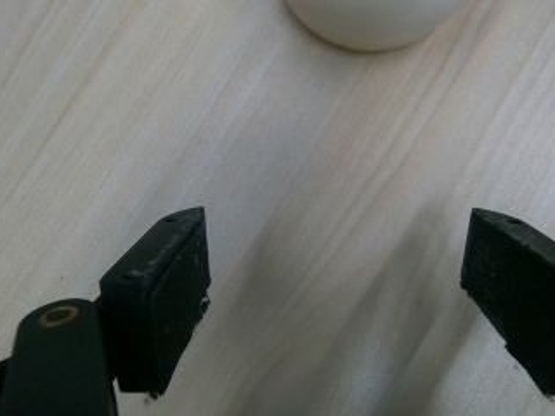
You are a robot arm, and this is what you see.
### Which of the surface at (150, 248) and the surface at (203, 101) is the camera farther from?
surface at (203, 101)

### Please give distance of the surface at (32, 278) from the surface at (150, 248). Use centimetres. Leave out the unit.
8.3

### Give me the depth of the surface at (384, 198). Use centimetres. Leave out the unit.
11.9

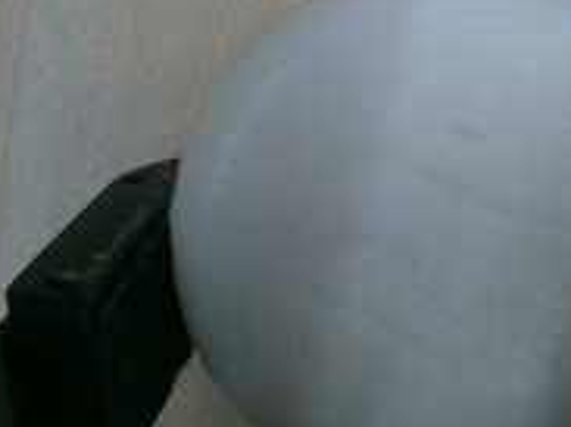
### Which of the surface at (244, 232) and the surface at (26, 63) is the camera farther from?
surface at (26, 63)

### Please give distance of the surface at (244, 232) from the surface at (129, 26). Use centimetres. Leave out the unit.
4.9

### Give me the depth of the surface at (129, 26). Use centimetres. Leave out the unit.
10.7

